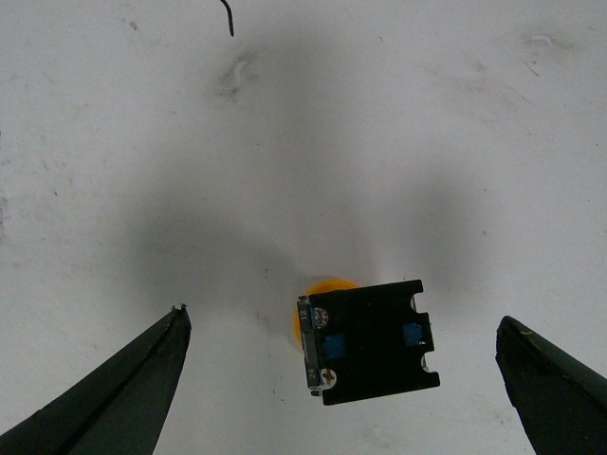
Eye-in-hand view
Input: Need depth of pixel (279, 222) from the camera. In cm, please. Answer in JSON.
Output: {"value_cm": 18.3}
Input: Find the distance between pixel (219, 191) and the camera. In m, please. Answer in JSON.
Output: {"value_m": 0.184}
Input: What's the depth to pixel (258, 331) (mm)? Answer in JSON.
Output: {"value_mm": 173}
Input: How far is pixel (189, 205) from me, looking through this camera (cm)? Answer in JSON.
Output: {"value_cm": 18.2}
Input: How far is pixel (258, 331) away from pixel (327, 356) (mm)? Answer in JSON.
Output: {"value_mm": 78}
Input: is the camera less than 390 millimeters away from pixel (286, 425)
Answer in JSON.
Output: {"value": true}
